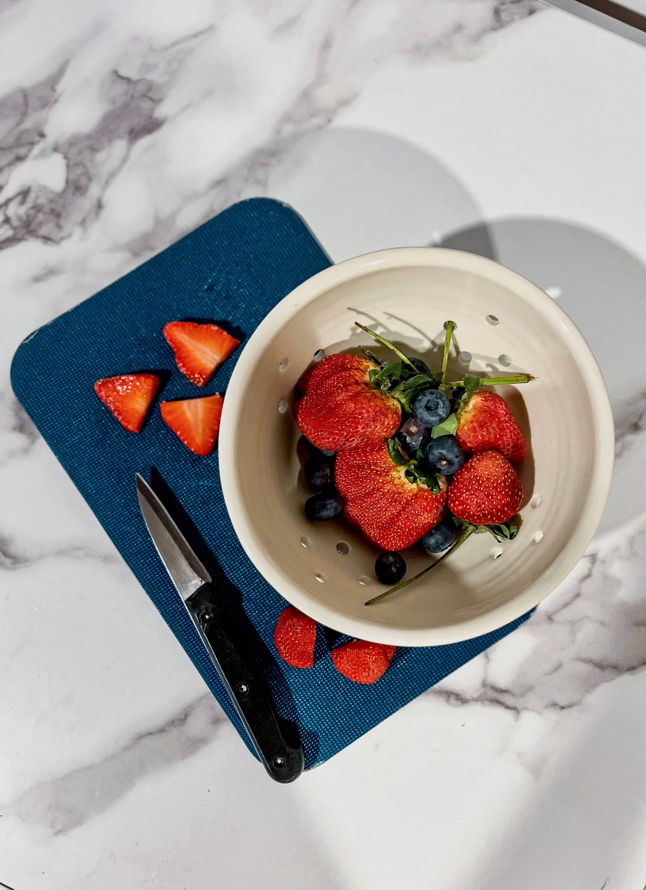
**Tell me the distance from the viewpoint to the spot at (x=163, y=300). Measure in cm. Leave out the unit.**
58.2

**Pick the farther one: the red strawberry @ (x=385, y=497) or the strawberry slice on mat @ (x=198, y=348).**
strawberry slice on mat

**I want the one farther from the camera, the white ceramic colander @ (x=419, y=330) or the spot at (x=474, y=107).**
spot at (x=474, y=107)

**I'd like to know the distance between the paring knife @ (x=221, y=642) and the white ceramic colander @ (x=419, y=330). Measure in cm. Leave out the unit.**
20.7

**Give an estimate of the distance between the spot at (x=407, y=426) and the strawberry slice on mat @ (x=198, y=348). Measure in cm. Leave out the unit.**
15.6

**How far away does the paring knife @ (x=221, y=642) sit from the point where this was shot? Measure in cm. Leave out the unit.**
54.5

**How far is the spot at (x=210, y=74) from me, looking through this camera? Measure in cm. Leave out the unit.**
61.3

